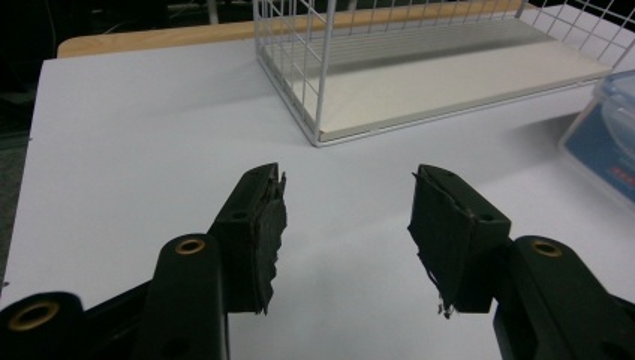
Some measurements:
Which has the larger distance to the camera, point column 337, row 342 or point column 138, row 56? Reply in plain English. -> Of point column 337, row 342 and point column 138, row 56, the more distant from the viewpoint is point column 138, row 56.
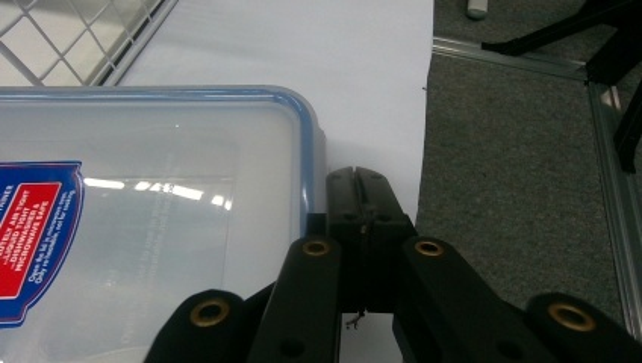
Which has the larger distance to the camera, point column 368, row 331 or point column 115, row 59? Reply in plain English. -> Of point column 368, row 331 and point column 115, row 59, the more distant from the viewpoint is point column 115, row 59.
